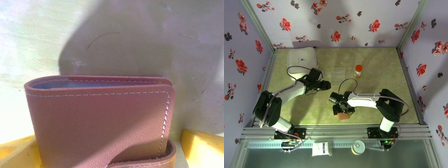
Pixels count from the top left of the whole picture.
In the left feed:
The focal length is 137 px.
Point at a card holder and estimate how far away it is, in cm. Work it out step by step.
Position in the image: (101, 119)
Edge pixels: (32, 121), (171, 121)
Apparent size = 171 - 32 = 139 px
Physical size ≈ 6.8 cm
Depth = focal length * physical size / apparent size = 137 * 6.8 / 139 = 6.7 cm
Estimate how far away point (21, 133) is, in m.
0.10
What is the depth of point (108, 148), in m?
0.07
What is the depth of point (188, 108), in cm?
8.6
